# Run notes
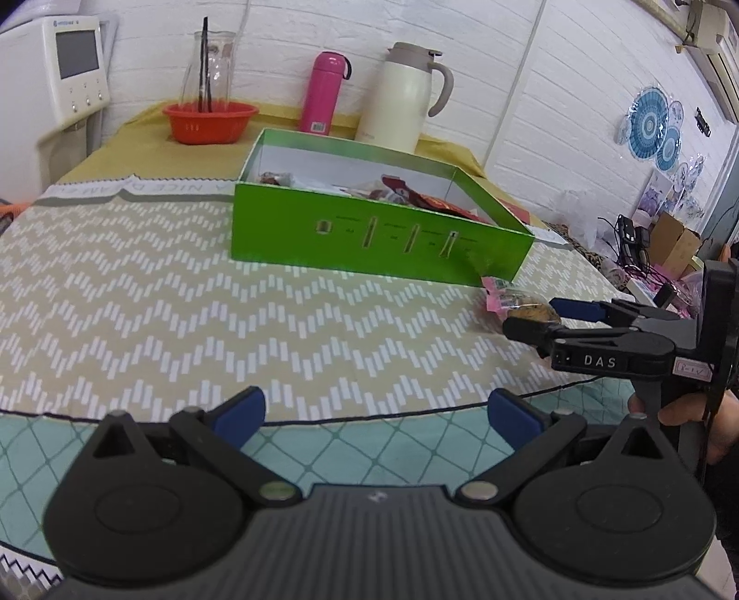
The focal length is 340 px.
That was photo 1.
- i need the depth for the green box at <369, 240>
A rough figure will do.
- 280 millimeters
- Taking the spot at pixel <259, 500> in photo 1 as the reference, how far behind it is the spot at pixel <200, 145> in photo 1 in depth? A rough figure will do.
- 424 millimeters
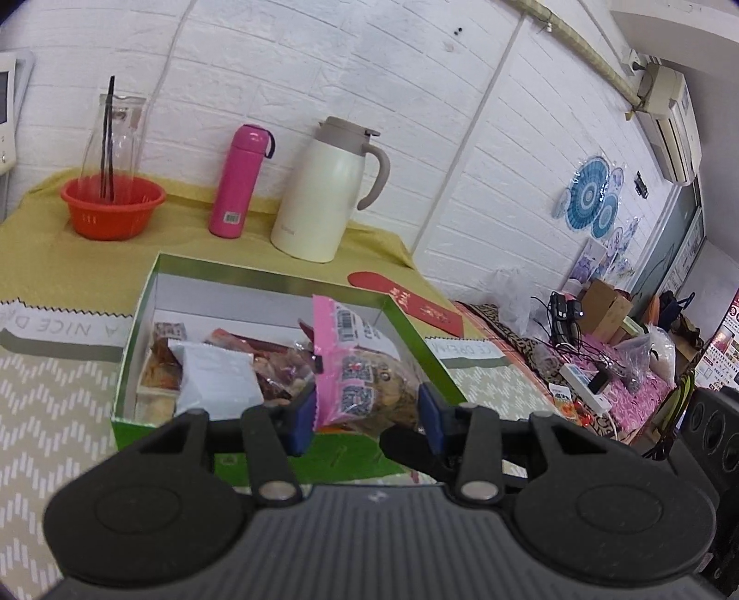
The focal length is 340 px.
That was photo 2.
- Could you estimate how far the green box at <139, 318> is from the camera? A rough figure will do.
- 218 millimeters
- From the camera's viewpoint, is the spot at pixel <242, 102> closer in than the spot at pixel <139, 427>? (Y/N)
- N
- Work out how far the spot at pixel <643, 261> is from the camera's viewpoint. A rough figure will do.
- 1734 millimeters
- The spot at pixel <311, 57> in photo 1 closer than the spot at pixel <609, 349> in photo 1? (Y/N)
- N
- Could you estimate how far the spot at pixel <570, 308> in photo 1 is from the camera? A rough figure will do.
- 283 millimeters
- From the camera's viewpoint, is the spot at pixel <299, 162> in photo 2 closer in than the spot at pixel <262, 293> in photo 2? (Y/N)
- N
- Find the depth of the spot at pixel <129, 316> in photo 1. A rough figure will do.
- 188 millimeters
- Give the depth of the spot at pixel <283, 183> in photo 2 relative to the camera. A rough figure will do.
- 627 millimeters
